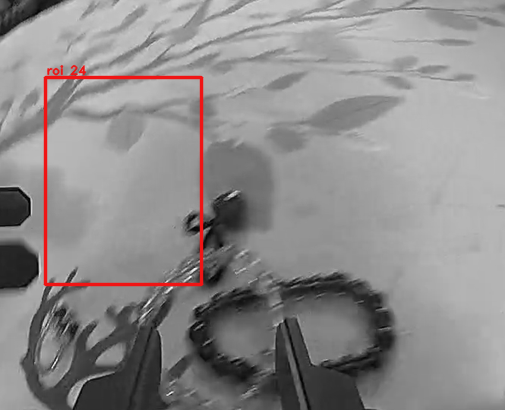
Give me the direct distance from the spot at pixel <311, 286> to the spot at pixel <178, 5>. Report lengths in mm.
392
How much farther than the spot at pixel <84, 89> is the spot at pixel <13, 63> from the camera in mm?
108
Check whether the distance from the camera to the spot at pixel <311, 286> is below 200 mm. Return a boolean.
True
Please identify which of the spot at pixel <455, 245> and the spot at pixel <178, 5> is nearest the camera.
spot at pixel <455, 245>
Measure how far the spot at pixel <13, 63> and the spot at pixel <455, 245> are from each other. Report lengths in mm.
474
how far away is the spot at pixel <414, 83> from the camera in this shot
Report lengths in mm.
253
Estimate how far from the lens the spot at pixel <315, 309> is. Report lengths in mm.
157
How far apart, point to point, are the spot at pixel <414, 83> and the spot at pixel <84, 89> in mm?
242
